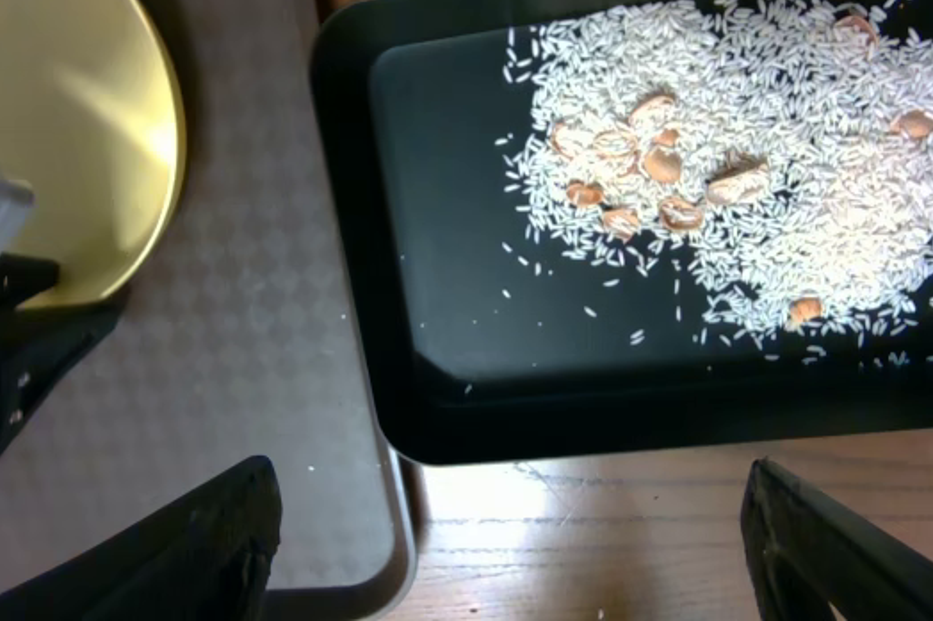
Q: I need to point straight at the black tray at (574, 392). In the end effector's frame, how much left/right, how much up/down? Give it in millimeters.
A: right: 33 millimeters / down: 85 millimeters
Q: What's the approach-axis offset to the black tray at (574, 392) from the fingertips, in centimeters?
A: 16.1 centimeters
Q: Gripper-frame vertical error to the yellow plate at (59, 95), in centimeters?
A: up: 4.7 centimeters
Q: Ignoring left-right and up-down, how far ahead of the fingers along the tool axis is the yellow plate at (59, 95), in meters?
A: 0.203 meters
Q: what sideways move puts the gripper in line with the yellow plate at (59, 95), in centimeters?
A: left: 20.5 centimeters
